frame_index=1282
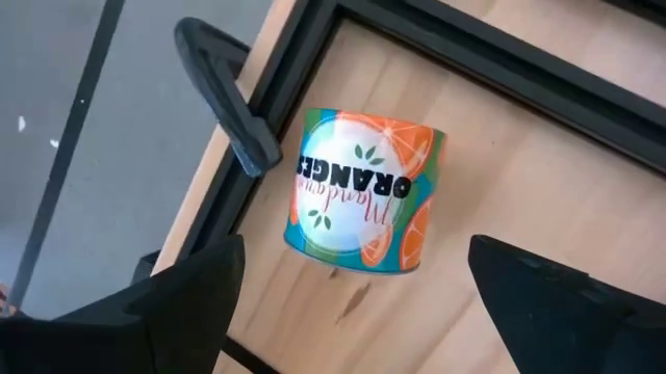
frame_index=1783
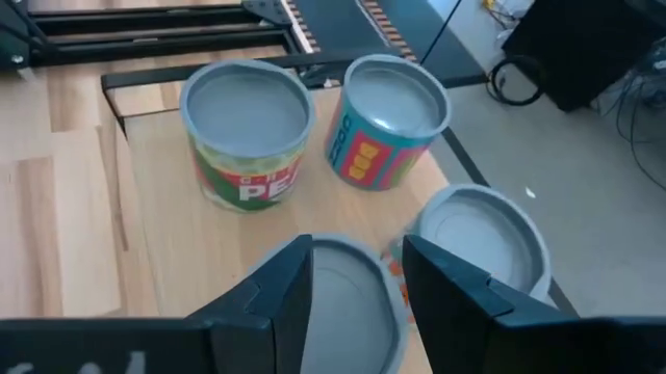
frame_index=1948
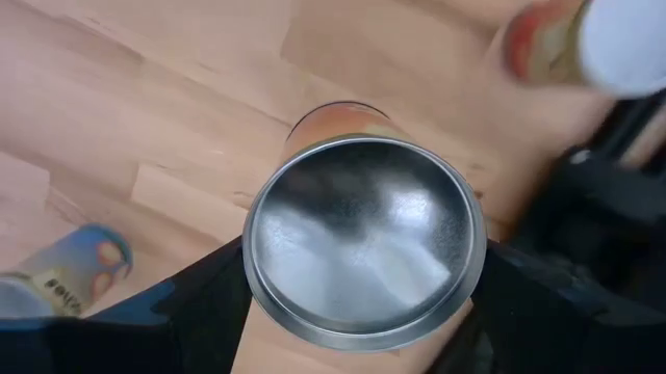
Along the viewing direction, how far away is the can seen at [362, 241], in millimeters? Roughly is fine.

95 millimetres

